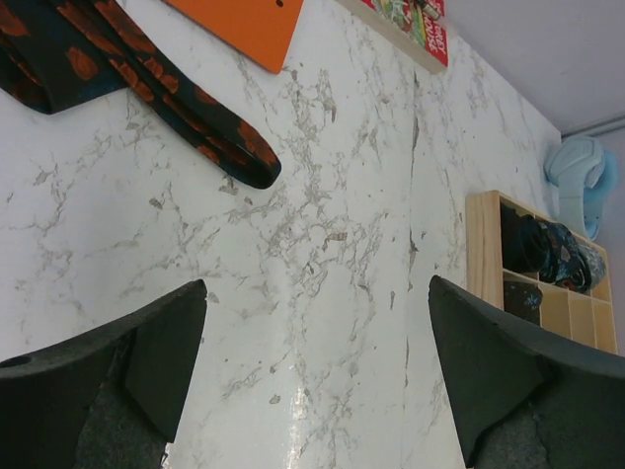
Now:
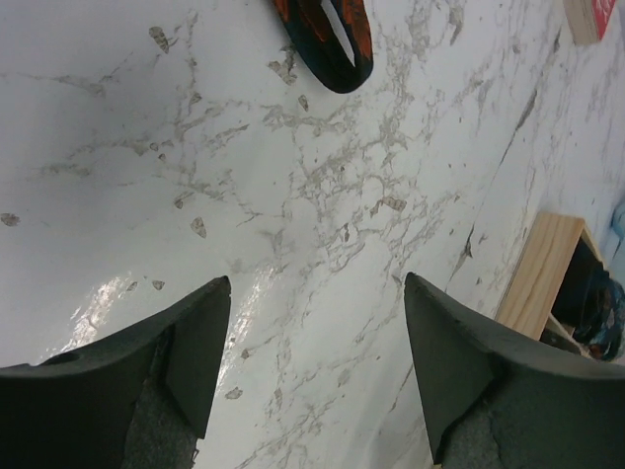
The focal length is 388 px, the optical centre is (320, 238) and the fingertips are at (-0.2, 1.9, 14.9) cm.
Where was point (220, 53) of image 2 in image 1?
[190, 196]
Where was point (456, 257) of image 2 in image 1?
[406, 255]
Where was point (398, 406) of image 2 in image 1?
[411, 381]
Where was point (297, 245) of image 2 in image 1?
[279, 287]
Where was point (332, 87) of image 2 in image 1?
[259, 186]
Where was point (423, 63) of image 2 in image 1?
[318, 142]
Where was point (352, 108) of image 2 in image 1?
[281, 190]
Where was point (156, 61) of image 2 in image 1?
[158, 216]
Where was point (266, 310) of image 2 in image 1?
[275, 336]
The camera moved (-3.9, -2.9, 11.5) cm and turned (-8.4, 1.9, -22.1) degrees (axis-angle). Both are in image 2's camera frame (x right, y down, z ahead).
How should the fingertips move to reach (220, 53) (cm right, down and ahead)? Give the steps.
Match in image 1: (190, 196)
Lens distortion: small
With the camera's turn undone = (190, 196) rotated by (8.4, -1.9, 22.1) degrees = (209, 86)
Disparity in y = 86 - 53 = 33 px
Pixels from centre = 86 - 238 = -152 px
Depth = (focal length * move down - pixels from centre * move ahead) / disparity = (388 * (-2.9) - (-152) * 11.5) / 33 = (-1125.2 - (-1748)) / 33 = 622.8 / 33 = 18.9 cm
Right of the camera = (x - centre x) * depth / focal length = (220 - 320) * 18.9 / 388 = -4.9 cm
Down from the camera = (y - centre y) * depth / focal length = (53 - 238) * 18.9 / 388 = -9.0 cm
From the fingertips = (right, down, depth) - fingertips = (-4.9, -9.0, 18.9) - (-0.2, 1.9, 14.9) = (-4.7, -10.9, 4.0) cm
Between the fingers? no
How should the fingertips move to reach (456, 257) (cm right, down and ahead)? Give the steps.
Match in image 1: (406, 255)
Lens distortion: small
With the camera's turn undone = (406, 255) rotated by (8.4, -1.9, 22.1) degrees = (391, 228)
Disparity in x = 391 - 456 = -65 px
Pixels from centre = 391 - 320 = 71 px
Depth = (focal length * move right - pixels from centre * move ahead) / disparity = (388 * (-3.9) - 71 * 11.5) / (-65) = (-1513.2 - 816.5) / (-65) = -2329.7 / (-65) = 35.8 cm
Right of the camera = (x - centre x) * depth / focal length = (456 - 320) * 35.8 / 388 = 12.5 cm
Down from the camera = (y - centre y) * depth / focal length = (257 - 238) * 35.8 / 388 = 1.8 cm
From the fingertips = (right, down, depth) - fingertips = (12.5, 1.8, 35.8) - (-0.2, 1.9, 14.9) = (12.7, -0.1, 20.9) cm
Between the fingers? no
